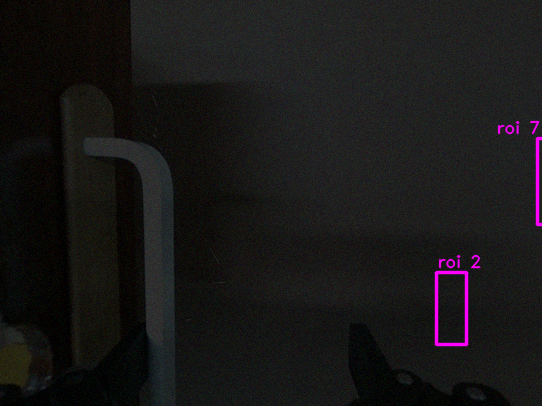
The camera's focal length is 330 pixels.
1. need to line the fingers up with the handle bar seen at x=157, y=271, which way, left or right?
Left.
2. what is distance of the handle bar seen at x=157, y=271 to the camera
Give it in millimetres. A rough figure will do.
130 mm.
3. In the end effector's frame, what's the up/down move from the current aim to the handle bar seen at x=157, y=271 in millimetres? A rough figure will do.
39 mm up.
